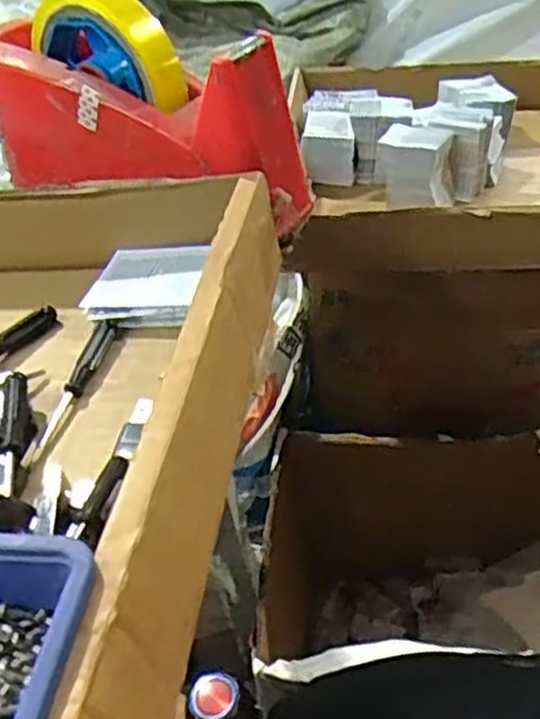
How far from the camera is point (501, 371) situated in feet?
2.65

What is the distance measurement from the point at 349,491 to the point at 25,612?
0.69 meters

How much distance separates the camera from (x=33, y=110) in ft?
1.43

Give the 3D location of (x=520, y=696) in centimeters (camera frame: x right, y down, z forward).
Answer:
(14.1, 18.9, 41.8)

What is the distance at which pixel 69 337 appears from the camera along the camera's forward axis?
15.22 inches

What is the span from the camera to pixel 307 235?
0.63m

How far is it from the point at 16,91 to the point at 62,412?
20.6 cm

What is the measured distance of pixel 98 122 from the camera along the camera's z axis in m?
0.42

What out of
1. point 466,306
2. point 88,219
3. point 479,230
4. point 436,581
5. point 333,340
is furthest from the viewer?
point 436,581

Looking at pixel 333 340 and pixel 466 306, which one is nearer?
pixel 466 306

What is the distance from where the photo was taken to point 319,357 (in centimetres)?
84.4

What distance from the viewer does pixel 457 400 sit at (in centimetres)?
84.3

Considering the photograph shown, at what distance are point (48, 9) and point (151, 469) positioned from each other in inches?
11.93

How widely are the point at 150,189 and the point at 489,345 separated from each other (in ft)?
1.62

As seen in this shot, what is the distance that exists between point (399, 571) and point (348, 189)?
498 mm

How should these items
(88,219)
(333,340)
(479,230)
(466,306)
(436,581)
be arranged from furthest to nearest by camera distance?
(436,581)
(333,340)
(466,306)
(479,230)
(88,219)

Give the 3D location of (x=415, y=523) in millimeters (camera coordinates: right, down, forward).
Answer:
(175, 196, 896)

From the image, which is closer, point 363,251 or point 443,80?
point 363,251

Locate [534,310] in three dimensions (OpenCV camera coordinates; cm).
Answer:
(26.4, -4.8, 73.5)

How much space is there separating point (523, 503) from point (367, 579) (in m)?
0.26

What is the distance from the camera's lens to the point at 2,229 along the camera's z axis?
0.42m

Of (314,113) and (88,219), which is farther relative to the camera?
(314,113)

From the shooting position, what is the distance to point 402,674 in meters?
0.47
